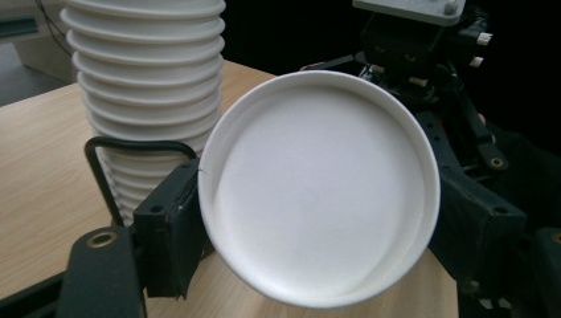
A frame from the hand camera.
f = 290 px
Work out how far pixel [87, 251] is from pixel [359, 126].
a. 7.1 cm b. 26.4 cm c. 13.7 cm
a. 7.1 cm
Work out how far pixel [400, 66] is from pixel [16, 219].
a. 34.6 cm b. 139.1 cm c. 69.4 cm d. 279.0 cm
a. 34.6 cm
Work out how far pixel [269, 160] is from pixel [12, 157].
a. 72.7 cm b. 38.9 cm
b. 38.9 cm
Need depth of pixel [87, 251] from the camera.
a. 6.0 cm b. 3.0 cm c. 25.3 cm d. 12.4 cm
a. 6.0 cm
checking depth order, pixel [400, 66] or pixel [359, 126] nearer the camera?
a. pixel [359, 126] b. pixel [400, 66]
a. pixel [359, 126]
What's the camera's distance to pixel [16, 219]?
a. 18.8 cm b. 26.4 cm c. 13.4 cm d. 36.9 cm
b. 26.4 cm
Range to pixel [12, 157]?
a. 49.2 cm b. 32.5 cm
b. 32.5 cm
